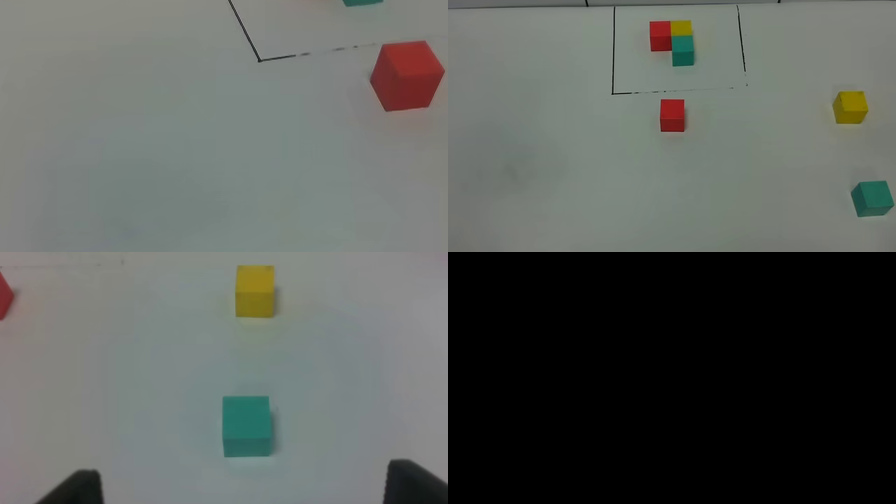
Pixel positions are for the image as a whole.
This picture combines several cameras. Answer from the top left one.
How wide should I open the fingers to get around the red block near x=407, y=76, in centimeters? Round it.
Answer: 6
